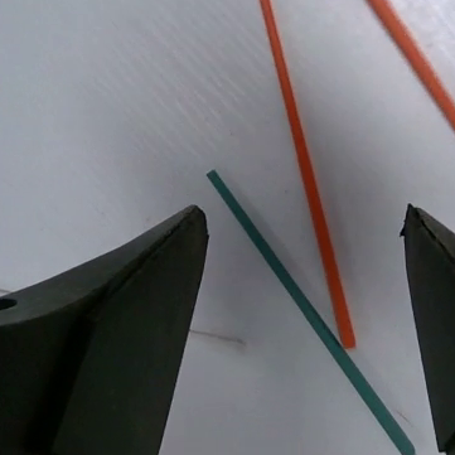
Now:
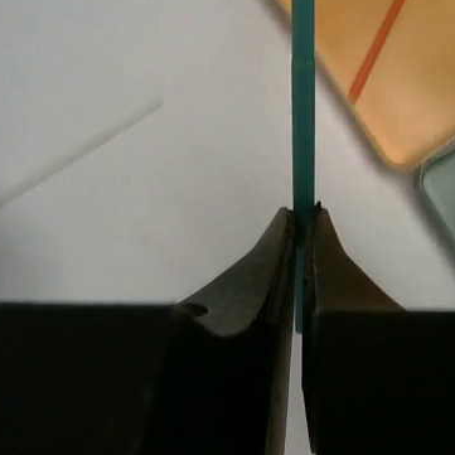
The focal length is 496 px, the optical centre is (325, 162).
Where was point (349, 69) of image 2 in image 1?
out of view
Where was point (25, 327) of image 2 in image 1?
on the gripper
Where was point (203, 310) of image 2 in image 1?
on the gripper
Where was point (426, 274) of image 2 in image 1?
out of view
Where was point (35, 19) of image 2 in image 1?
out of view
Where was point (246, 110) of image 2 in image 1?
out of view
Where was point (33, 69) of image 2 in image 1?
out of view
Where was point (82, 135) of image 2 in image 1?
out of view
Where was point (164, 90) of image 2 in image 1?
out of view
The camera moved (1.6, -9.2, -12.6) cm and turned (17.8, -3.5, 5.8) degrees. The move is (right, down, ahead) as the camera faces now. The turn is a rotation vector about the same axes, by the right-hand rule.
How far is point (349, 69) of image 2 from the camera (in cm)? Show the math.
Match in image 1: out of view, so can't triangulate
Depth by eye ≈ 36.2 cm
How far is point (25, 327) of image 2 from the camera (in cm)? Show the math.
Match in image 1: it moves with the camera, so can't triangulate
Depth by eye ≈ 3.3 cm
